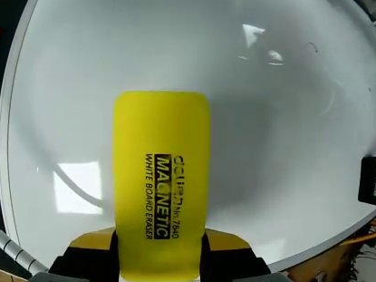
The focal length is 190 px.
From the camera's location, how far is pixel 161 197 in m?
0.085

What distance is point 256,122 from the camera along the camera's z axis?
0.556 feet

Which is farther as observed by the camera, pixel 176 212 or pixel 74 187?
pixel 74 187

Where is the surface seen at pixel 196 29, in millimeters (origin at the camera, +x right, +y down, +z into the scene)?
(11, -107, 162)

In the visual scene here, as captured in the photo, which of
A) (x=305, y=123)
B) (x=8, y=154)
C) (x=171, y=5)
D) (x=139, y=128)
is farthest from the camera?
(x=305, y=123)

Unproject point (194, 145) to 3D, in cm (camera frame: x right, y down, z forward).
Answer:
(0.3, 0.2, 8.9)

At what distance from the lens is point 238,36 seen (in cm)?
17.2

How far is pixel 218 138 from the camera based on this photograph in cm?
16.1

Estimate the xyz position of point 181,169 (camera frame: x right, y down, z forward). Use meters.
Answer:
(-0.003, 0.013, 0.087)

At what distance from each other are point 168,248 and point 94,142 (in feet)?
0.329

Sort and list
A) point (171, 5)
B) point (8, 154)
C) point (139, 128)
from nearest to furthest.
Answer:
point (139, 128), point (8, 154), point (171, 5)

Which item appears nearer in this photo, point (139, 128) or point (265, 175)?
point (139, 128)

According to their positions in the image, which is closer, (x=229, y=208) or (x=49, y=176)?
(x=49, y=176)

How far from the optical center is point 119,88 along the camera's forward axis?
14.5cm

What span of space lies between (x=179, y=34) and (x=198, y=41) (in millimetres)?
19

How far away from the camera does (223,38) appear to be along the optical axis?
6.60 inches

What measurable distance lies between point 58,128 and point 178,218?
0.405 ft

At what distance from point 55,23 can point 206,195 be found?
0.687ft

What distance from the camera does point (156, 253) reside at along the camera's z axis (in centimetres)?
8.4

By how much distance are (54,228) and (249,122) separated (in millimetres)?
202

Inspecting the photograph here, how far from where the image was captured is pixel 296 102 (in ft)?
0.598

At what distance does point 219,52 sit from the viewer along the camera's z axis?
166 mm

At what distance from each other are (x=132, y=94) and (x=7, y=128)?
147 mm
